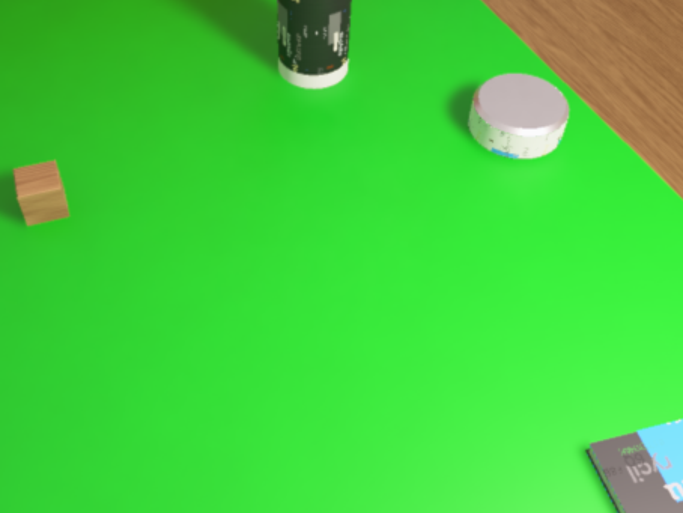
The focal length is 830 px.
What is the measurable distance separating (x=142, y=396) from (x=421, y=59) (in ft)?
1.492

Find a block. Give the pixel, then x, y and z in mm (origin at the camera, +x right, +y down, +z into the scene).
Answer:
(41, 193), at (-241, -51, 659)

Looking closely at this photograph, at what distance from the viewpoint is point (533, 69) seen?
84.1 cm

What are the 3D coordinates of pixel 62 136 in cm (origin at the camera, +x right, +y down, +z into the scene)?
(-25.5, -11.0, 75.2)

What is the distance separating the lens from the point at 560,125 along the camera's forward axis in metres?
0.739

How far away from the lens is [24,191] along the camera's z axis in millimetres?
657

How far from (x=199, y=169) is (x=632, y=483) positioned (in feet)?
1.407

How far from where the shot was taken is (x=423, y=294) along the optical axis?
0.652 meters

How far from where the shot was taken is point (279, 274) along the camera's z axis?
25.93 inches

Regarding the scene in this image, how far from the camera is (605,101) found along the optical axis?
1907 millimetres

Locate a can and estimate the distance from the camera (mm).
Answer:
(518, 116), 740 mm

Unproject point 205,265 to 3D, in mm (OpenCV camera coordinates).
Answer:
(-109, 7, 661)

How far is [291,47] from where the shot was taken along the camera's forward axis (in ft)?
2.562

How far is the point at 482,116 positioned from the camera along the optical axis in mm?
743
